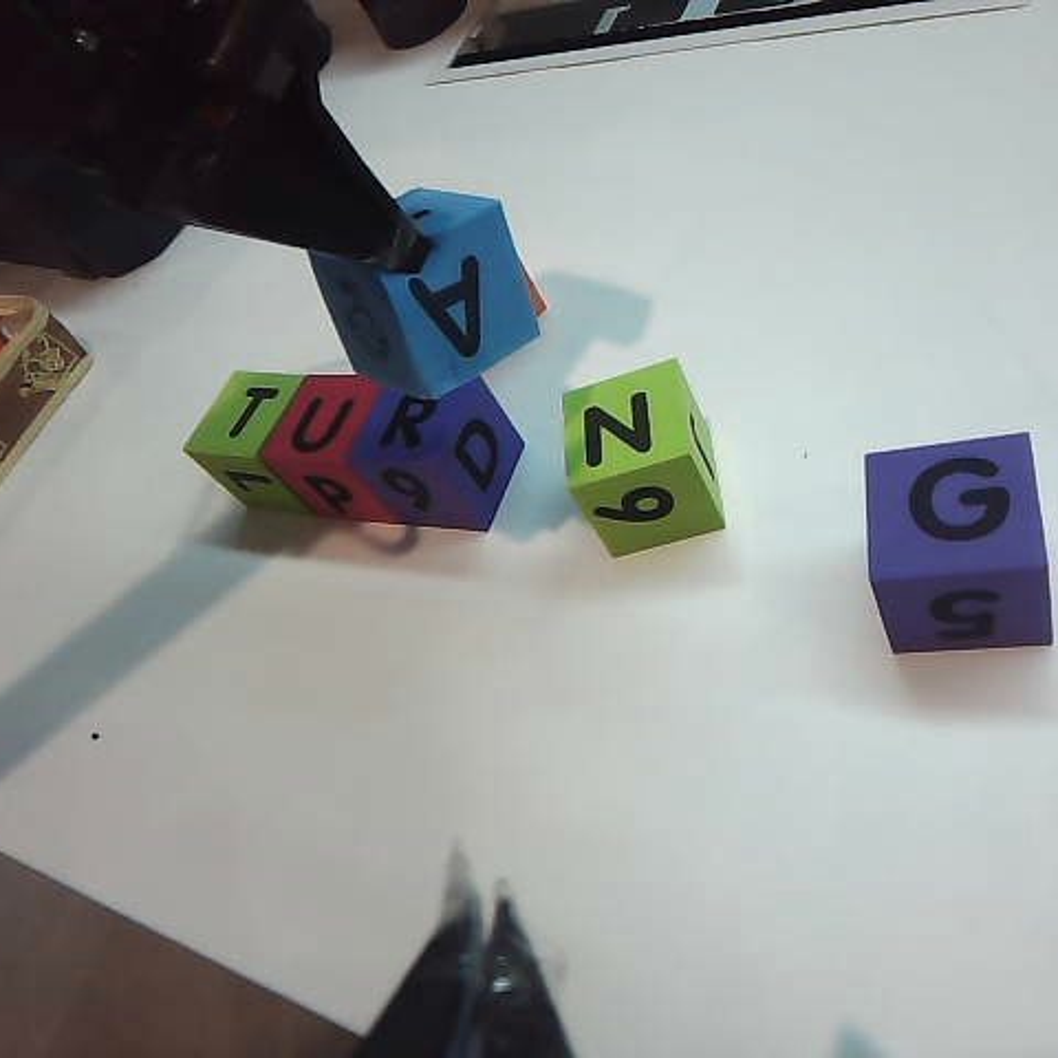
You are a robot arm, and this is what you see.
If the image were cropped to keep only x < width / 2, would the purple end block at (957, 563) be cut out?
Answer:
yes
With the photo rotated by two full turns, is the blue block at (428, 329) to the left or right of the purple end block at (957, 563)?
Answer:
left
Using the usual image convention with the origin at the top-left corner, which has a smaller row index: the purple end block at (957, 563) or the blue block at (428, 329)?
Answer:
the blue block
